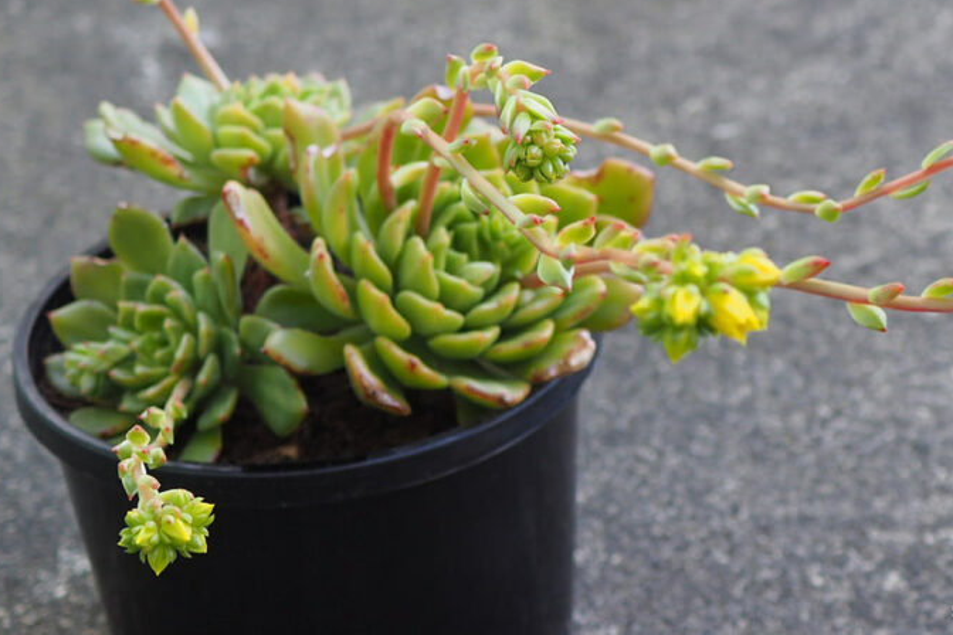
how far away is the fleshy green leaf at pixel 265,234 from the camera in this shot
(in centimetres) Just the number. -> 48.9
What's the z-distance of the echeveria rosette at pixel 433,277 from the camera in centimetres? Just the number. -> 48.0
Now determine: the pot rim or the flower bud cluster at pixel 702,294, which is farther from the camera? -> pot rim
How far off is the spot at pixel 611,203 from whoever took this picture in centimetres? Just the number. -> 52.5
